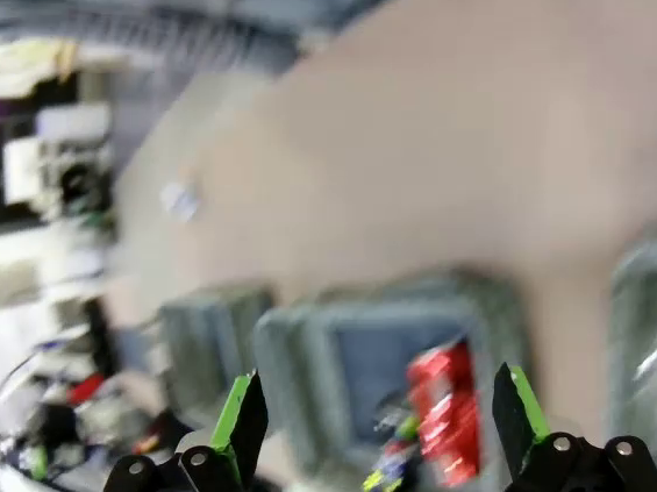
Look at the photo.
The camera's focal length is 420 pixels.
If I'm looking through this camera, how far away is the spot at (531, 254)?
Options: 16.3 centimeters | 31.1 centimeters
31.1 centimeters
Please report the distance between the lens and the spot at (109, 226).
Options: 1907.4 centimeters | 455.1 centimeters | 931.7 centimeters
455.1 centimeters
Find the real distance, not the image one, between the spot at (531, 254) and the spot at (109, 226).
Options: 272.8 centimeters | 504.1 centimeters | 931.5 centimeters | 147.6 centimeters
504.1 centimeters
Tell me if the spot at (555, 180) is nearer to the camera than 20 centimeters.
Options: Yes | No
No
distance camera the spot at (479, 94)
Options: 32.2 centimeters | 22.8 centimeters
32.2 centimeters
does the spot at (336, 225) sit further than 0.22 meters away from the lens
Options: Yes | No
Yes
